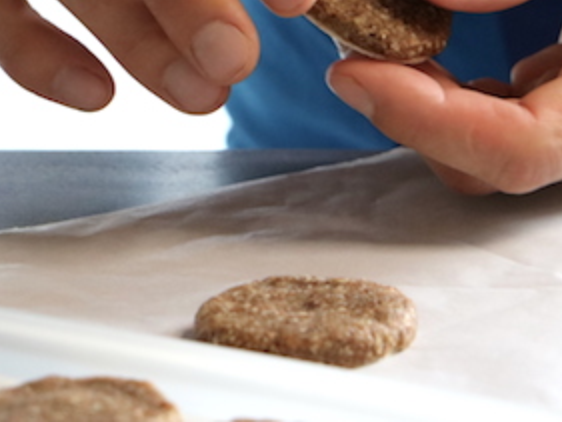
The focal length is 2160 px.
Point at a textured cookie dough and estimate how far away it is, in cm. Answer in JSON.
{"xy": [311, 319], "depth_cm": 58.5}
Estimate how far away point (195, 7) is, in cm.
63.1
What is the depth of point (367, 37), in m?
0.64
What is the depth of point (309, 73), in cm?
87.7
